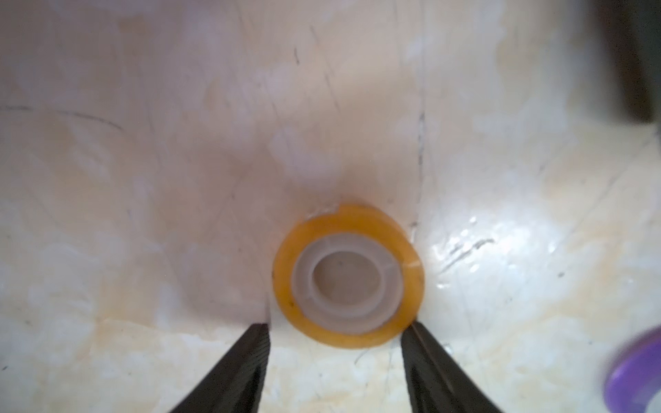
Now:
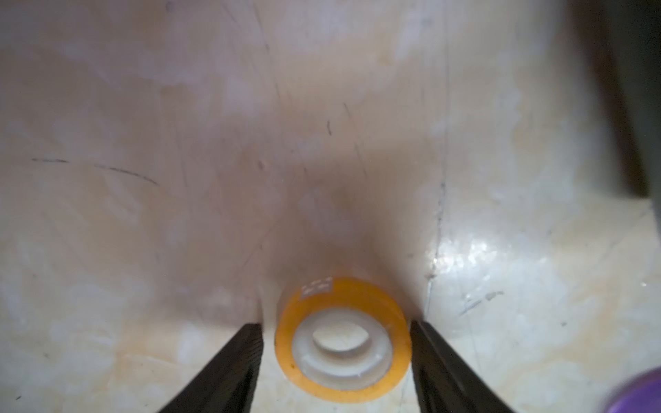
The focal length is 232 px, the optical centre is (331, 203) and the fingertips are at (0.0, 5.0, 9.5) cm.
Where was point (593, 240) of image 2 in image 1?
[591, 175]
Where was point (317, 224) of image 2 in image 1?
[290, 168]
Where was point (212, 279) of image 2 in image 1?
[186, 235]
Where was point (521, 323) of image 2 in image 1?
[514, 275]
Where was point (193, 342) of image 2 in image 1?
[171, 305]
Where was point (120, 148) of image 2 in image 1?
[82, 91]
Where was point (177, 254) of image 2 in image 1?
[148, 208]
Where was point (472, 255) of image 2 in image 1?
[458, 198]
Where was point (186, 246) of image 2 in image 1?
[157, 199]
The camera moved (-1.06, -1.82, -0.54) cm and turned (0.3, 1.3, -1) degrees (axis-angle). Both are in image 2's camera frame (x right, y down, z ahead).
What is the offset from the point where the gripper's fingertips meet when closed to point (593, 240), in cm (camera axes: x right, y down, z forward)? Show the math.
Same point in image 1: (591, 175)
Lens distortion: small
With the camera's turn undone = (591, 175) rotated by (-0.3, -1.3, 1) degrees = (580, 181)
Shift in y = 181 − 240 = -59 px
Pixels from centre = 181 − 203 = -22 px
Depth = (focal length × move down − pixels from centre × move ahead) ÷ shift = (232 × (-1.82) − (-22) × (-0.54)) ÷ (-59) = (-422.24 − 11.88) ÷ (-59) = -434.12 ÷ (-59) = 7.4 cm
Right of the camera = (x − centre x) × depth ÷ focal length = (593 − 331) × 7.4 ÷ 232 = 8.4 cm
Down from the camera = (y − centre y) × depth ÷ focal length = (240 − 203) × 7.4 ÷ 232 = 1.2 cm
From the fingertips = (right, down, depth) − fingertips = (8.4, 1.2, 7.4) − (0.0, 5.0, 9.5) = (8.4, -3.8, -2.1) cm
Would closing now pinch that exact spot? no
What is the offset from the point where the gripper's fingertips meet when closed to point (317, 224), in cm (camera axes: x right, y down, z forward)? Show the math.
Same point in image 1: (290, 168)
Lens distortion: small
With the camera's turn undone = (290, 168) rotated by (-0.3, -1.3, 1) degrees = (285, 168)
Shift in y = 168 − 224 = -56 px
Pixels from centre = 168 − 203 = -35 px
Depth = (focal length × move down − pixels from centre × move ahead) ÷ shift = (232 × (-1.82) − (-35) × (-0.54)) ÷ (-56) = (-422.24 − 18.9) ÷ (-56) = -441.14 ÷ (-56) = 7.9 cm
Right of the camera = (x − centre x) × depth ÷ focal length = (317 − 331) × 7.9 ÷ 232 = -0.5 cm
Down from the camera = (y − centre y) × depth ÷ focal length = (224 − 203) × 7.9 ÷ 232 = 0.7 cm
From the fingertips = (right, down, depth) − fingertips = (-0.5, 0.7, 7.9) − (0.0, 5.0, 9.5) = (-0.5, -4.3, -1.6) cm
Would closing now pinch that exact spot? no
